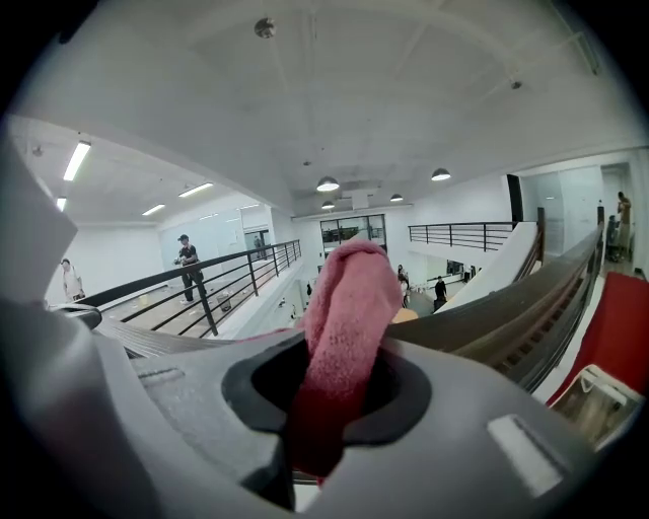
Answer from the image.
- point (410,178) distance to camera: 5.87 metres
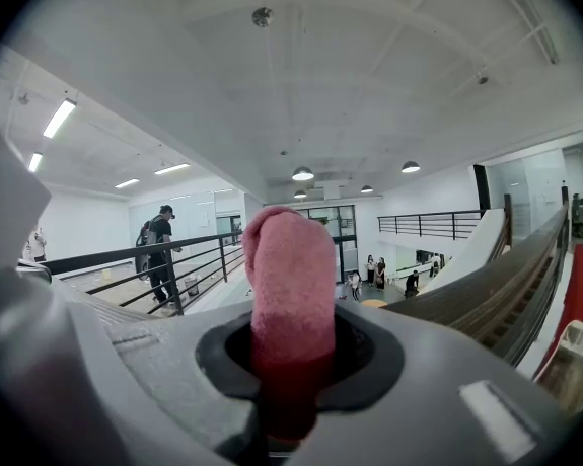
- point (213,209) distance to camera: 4.45 metres
